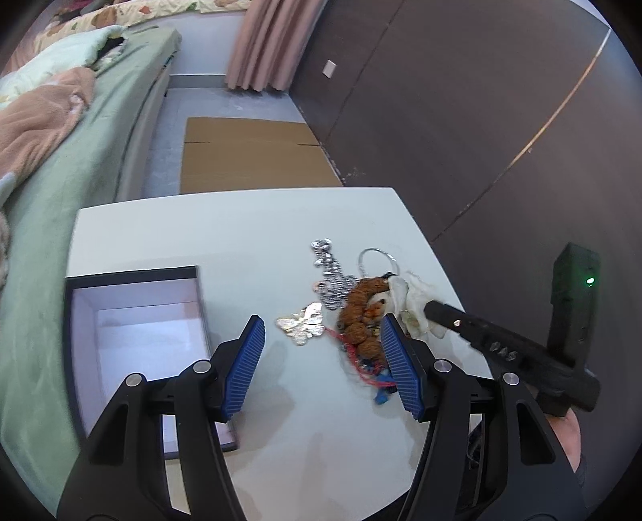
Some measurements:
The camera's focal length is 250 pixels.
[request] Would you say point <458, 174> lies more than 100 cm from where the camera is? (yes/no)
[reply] no
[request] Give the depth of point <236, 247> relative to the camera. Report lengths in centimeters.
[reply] 22.9 cm
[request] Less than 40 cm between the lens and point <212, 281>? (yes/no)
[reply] yes
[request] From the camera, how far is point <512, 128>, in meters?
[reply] 0.422 m
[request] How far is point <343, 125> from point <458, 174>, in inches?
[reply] 24.9 in
